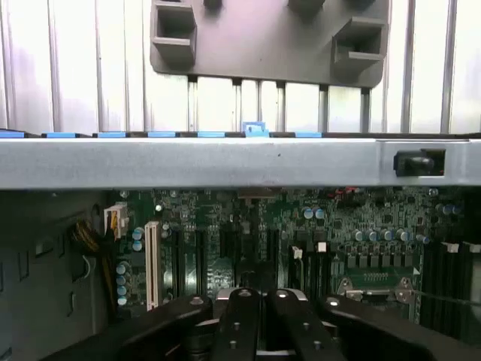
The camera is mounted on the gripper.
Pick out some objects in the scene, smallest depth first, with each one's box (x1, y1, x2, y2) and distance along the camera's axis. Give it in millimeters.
gray plastic tray: [150, 0, 389, 88]; 258 mm
green motherboard: [112, 187, 464, 323]; 262 mm

